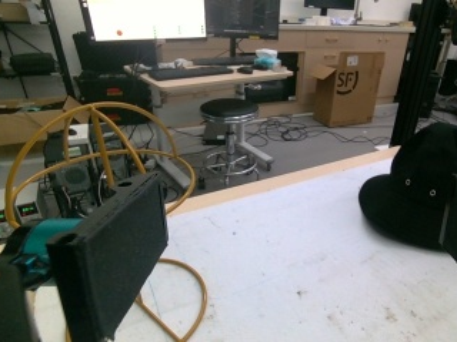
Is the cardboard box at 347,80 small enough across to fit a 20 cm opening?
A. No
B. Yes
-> A. No
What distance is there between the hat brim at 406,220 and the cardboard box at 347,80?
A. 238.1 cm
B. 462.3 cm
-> A. 238.1 cm
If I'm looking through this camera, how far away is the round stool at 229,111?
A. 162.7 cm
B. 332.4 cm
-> A. 162.7 cm
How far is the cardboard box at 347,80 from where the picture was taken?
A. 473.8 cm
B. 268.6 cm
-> B. 268.6 cm
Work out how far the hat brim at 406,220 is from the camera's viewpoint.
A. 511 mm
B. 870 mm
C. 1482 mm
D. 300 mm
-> A. 511 mm
